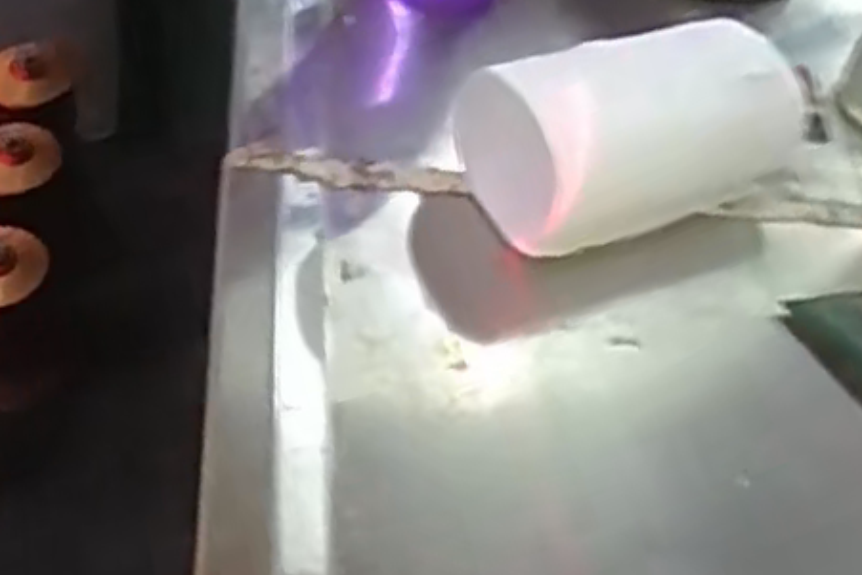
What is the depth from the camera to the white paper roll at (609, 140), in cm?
49.3
